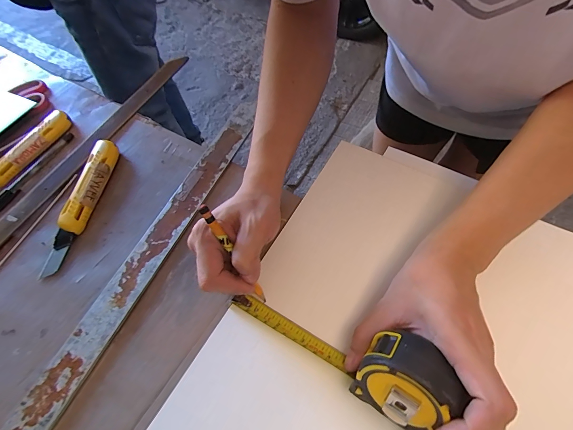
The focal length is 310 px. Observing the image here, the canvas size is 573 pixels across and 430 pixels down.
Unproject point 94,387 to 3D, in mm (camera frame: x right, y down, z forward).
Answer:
(-169, 152, 276)

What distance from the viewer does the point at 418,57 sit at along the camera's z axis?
29.1cm

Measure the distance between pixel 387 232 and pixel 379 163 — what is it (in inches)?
3.48

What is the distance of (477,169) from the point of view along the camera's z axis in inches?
20.84

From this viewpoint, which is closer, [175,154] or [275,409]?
[275,409]

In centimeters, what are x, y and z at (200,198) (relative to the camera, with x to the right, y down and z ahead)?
(-10.0, -2.0, 36.6)

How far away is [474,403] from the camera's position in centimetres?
18.9

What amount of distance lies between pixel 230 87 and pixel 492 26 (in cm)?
162.3

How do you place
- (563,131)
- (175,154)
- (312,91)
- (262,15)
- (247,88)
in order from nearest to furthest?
1. (563,131)
2. (312,91)
3. (175,154)
4. (247,88)
5. (262,15)

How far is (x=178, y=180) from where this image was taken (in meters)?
0.384

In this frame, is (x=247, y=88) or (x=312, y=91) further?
(x=247, y=88)

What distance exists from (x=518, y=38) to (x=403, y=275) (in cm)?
19.1

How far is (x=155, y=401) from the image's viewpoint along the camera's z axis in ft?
0.869

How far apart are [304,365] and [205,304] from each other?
0.362 feet

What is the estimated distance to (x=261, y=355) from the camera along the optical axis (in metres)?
0.273

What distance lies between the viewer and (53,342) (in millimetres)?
298

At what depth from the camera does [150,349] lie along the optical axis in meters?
0.290

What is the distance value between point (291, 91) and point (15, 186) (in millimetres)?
364

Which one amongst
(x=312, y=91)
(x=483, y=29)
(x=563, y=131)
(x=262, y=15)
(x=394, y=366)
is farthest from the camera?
(x=262, y=15)

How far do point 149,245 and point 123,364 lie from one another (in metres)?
0.116

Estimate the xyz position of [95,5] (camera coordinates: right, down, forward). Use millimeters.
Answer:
(-429, -472, 706)

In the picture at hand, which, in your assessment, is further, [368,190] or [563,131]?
[368,190]

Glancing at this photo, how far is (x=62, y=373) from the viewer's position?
277 millimetres
